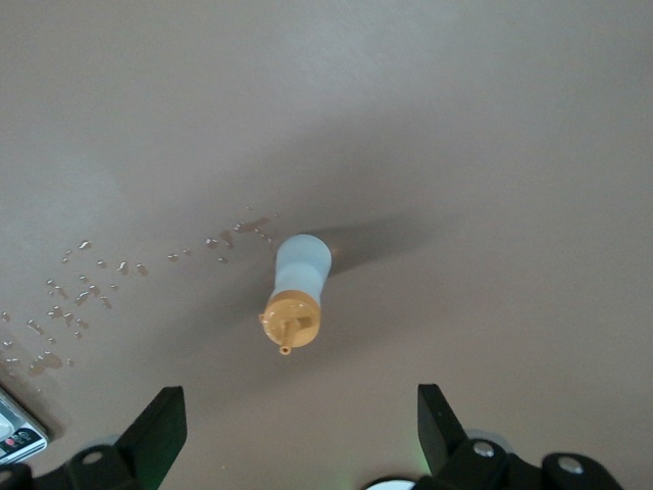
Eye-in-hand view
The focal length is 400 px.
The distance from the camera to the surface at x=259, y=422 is 0.620m.
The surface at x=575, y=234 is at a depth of 0.498m.
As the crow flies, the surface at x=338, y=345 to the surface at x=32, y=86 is 0.494m.
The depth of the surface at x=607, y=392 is 0.587m.
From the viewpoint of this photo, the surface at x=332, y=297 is 0.537m away.
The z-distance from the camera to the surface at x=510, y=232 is 0.499m.
